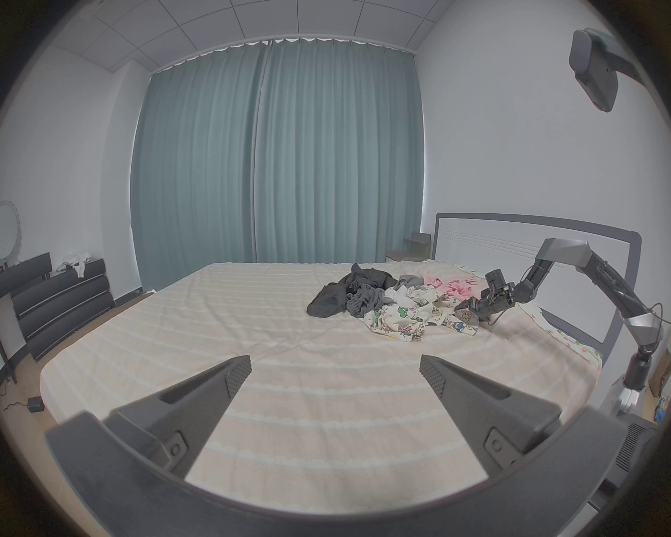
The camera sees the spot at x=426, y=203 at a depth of 1646 mm.
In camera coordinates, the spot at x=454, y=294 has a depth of 659 mm.
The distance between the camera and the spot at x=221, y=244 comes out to 1603 mm.
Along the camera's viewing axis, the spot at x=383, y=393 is 332 mm out.
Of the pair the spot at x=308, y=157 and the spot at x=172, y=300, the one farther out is the spot at x=308, y=157.
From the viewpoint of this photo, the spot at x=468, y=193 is 1080 mm away.
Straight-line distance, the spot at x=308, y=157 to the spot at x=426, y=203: 1229 mm.
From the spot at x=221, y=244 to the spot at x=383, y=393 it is 1835 mm.
